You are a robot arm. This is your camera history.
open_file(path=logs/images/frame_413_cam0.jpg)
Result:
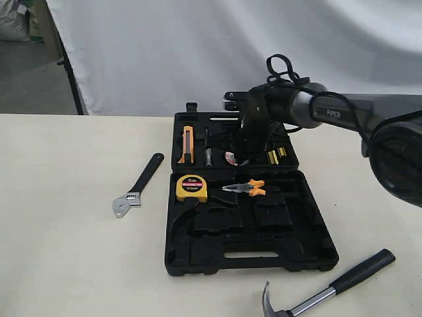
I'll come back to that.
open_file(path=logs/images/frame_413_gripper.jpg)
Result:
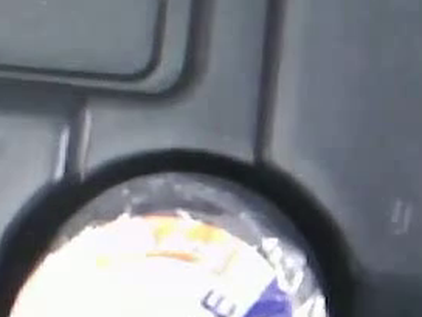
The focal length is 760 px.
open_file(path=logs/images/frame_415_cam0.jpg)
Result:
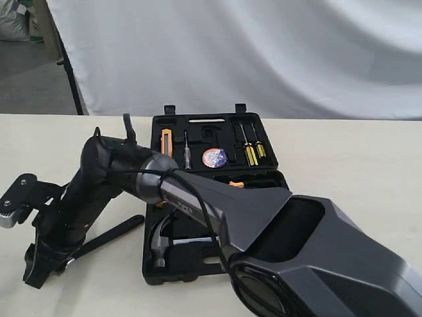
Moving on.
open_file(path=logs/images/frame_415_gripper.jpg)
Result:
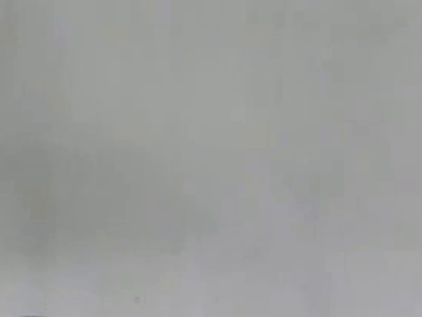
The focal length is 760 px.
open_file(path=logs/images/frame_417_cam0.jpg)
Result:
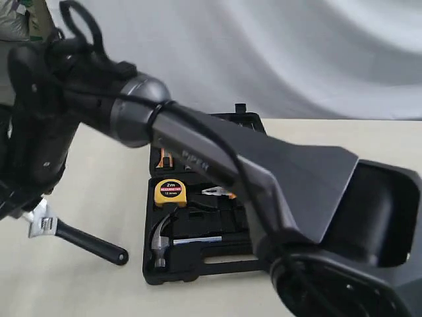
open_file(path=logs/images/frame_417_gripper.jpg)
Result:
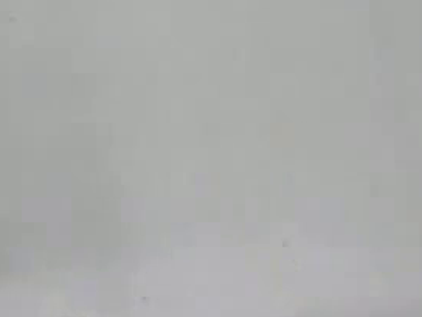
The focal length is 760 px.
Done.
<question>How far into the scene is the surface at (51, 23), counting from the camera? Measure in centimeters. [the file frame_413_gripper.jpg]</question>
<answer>It's about 14.8 cm away.</answer>
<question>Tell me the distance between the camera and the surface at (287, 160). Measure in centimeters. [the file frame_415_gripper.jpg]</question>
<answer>Roughly 13.8 cm.</answer>
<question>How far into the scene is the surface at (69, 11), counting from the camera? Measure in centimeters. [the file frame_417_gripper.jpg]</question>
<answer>It's 28.6 cm away.</answer>
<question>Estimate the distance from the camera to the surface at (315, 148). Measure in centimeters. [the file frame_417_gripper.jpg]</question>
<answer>That's 28.5 cm.</answer>
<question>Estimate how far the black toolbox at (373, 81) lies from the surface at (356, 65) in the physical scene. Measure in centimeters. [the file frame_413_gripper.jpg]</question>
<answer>roughly 0.4 cm</answer>
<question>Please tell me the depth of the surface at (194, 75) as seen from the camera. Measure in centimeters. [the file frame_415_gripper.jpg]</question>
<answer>It's about 14.5 cm away.</answer>
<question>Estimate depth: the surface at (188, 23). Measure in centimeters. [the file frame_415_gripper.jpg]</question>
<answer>Estimated at 14.8 cm.</answer>
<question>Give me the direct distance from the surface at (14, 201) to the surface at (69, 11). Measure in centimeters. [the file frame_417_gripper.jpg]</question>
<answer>approx 7.4 cm</answer>
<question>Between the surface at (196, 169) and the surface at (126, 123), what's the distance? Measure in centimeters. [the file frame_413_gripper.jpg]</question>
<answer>~1.5 cm</answer>
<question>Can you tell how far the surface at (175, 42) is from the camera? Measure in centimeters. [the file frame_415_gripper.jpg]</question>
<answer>I'd say 14.8 cm.</answer>
